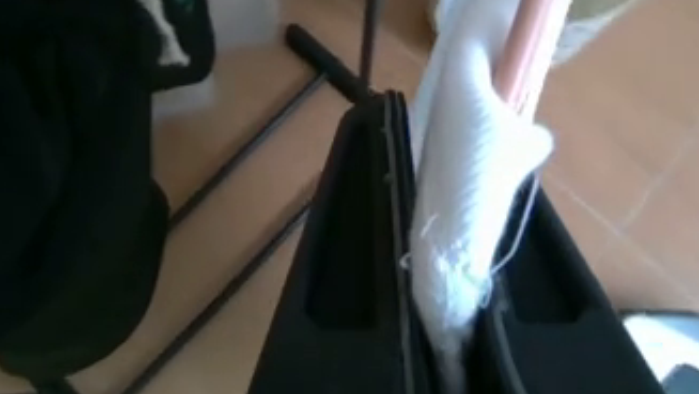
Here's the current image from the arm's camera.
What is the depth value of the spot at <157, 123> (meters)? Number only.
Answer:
1.35
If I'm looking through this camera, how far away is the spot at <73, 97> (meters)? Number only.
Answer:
0.35
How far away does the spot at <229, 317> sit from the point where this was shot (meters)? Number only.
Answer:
1.27
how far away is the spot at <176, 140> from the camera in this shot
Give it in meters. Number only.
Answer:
1.34
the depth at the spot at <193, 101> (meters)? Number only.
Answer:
1.34
